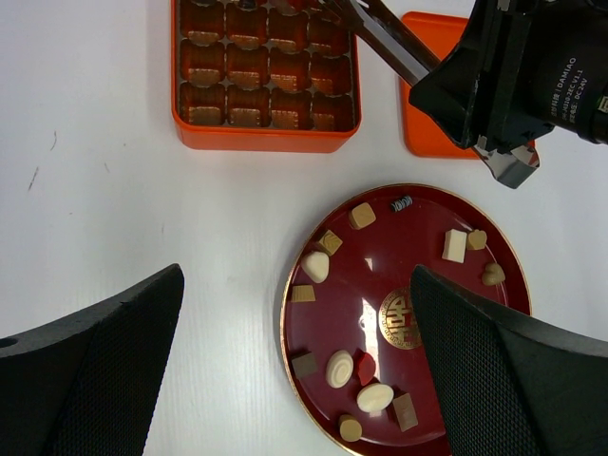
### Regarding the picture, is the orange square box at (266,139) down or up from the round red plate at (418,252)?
up

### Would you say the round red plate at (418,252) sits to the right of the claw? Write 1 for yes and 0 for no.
1

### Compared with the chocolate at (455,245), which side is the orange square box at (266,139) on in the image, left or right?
left

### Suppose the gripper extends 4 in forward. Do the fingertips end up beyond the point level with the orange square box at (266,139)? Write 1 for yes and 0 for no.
0

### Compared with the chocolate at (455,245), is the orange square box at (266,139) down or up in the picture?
up

